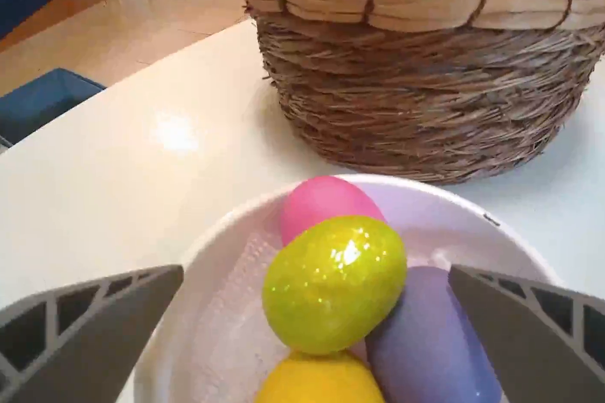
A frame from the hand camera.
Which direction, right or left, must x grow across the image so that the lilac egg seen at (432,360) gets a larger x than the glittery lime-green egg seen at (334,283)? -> Right
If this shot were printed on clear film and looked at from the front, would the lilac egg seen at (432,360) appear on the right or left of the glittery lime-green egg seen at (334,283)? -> Right
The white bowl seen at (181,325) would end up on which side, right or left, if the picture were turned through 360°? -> Left
